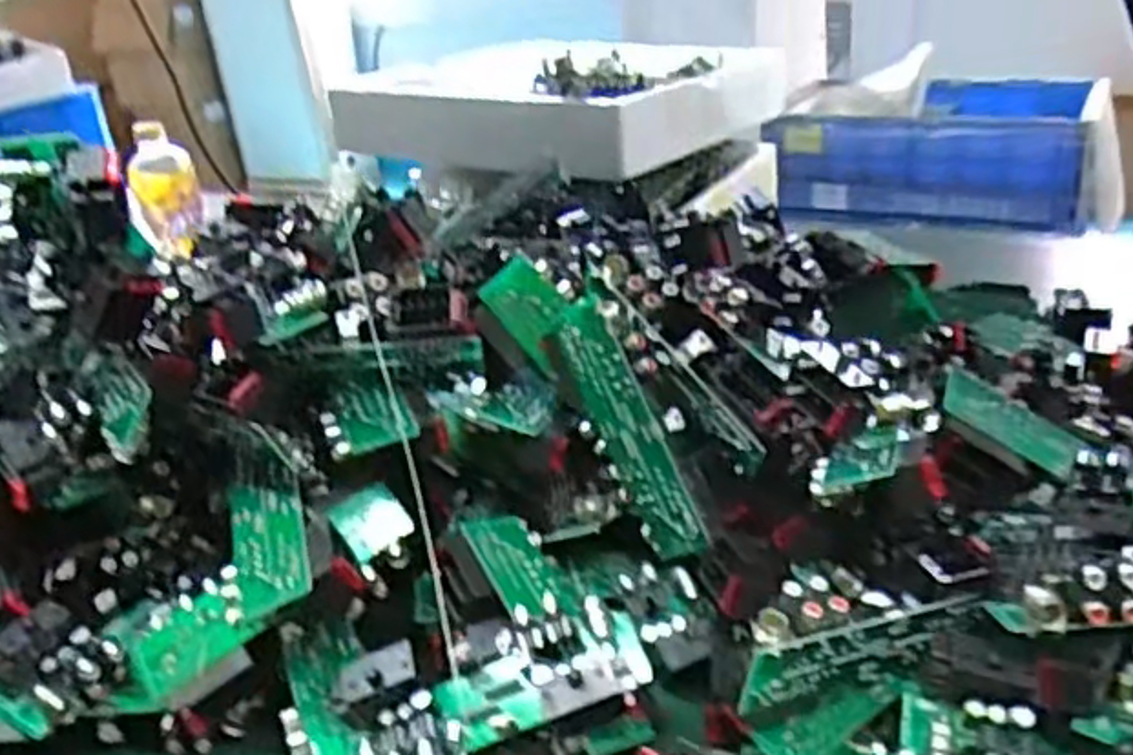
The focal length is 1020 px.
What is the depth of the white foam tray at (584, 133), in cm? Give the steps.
Edges: (327, 93), (778, 113)
True size ≈ 47.3 cm
Apparent size = √((778 - 327)² + (113 - 93)²) = 451 px
Depth = focal length × true size / apparent size = 1020 × 47.3 / 451 = 107.0 cm
